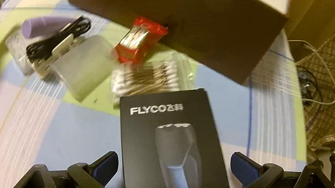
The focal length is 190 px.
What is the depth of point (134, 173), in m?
0.13
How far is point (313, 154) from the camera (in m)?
0.36
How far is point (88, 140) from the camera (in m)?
0.18
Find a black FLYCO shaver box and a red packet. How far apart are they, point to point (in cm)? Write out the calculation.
Black FLYCO shaver box: pixel (172, 146), depth: about 14.3 cm
Red packet: pixel (139, 40), depth: about 21.2 cm
Offset across the image: about 11.7 cm
Depth offset = 21.2 - 14.3 = 6.9 cm
Distance = sqrt(offset across the image^2 + depth offset^2) = sqrt(11.7^2 + 6.9^2) = 13.6 cm
